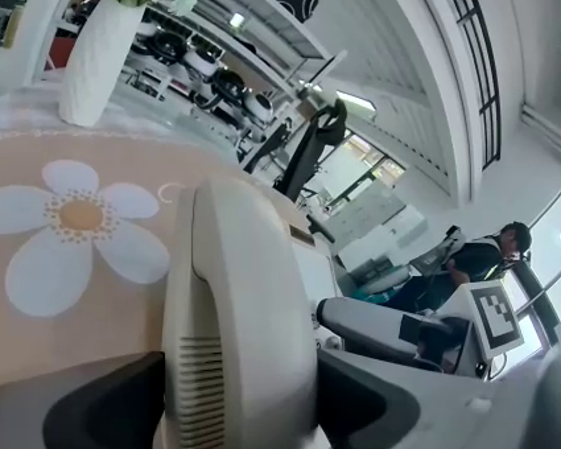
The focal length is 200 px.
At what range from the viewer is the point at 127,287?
118 millimetres

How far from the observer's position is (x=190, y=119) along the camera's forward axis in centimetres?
185.6

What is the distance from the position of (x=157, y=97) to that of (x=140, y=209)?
14.993 ft

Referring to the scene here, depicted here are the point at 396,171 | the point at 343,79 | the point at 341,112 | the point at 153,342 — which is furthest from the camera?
the point at 396,171

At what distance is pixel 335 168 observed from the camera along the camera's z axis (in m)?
5.119

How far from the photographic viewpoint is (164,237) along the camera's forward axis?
0.588 ft

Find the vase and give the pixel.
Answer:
(98, 58)

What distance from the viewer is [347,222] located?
4010 mm

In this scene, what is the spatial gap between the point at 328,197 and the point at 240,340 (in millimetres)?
5100

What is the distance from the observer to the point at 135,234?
6.08 inches

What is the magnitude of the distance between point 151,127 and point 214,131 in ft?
6.560

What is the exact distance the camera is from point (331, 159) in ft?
17.412

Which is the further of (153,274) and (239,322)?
(153,274)

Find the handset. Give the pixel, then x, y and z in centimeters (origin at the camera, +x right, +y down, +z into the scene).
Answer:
[235,336], at (-1.5, 3.9, 6.2)

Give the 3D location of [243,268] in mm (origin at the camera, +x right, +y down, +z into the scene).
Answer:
(-14, 17, 73)

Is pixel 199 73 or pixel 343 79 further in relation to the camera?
pixel 343 79

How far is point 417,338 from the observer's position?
10.5 cm

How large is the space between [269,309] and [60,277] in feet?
0.470

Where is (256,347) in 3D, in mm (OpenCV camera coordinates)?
(-7, 43, 62)
